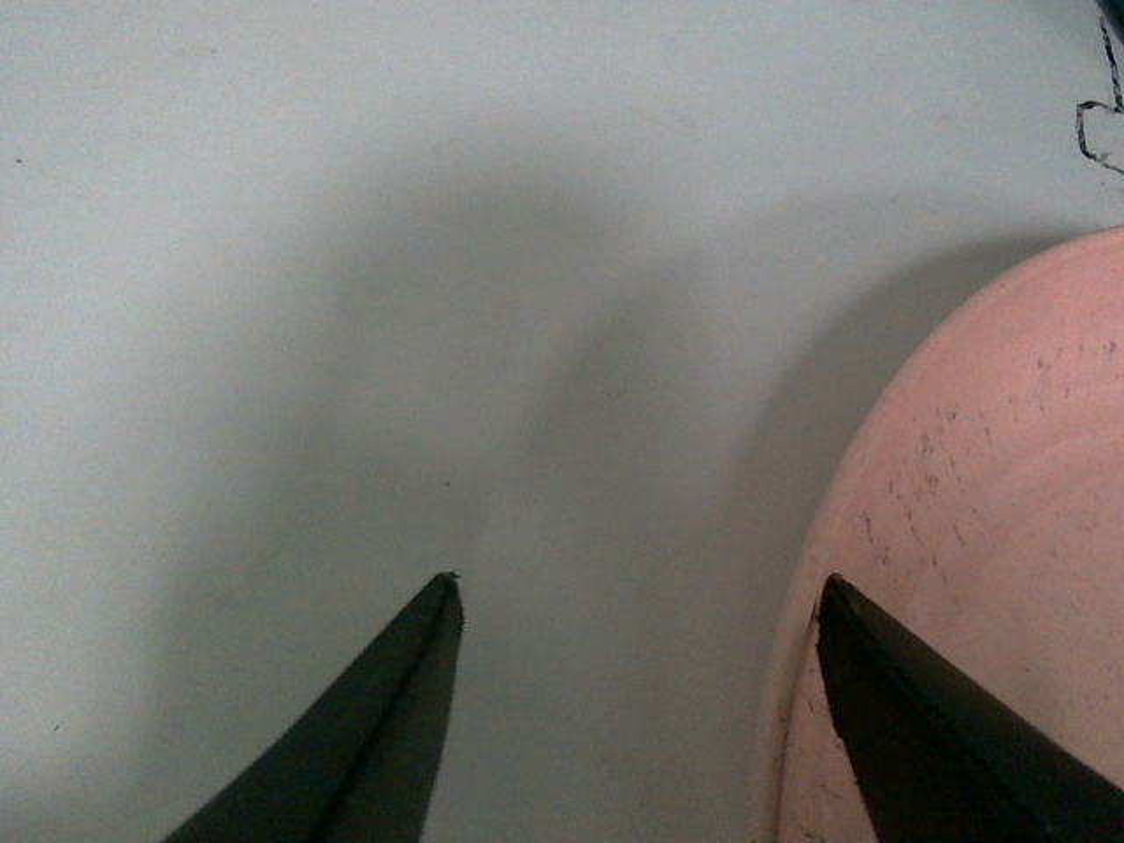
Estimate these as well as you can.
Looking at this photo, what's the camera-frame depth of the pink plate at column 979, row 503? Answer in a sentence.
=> The pink plate at column 979, row 503 lies at roughly 13.0 cm from the camera.
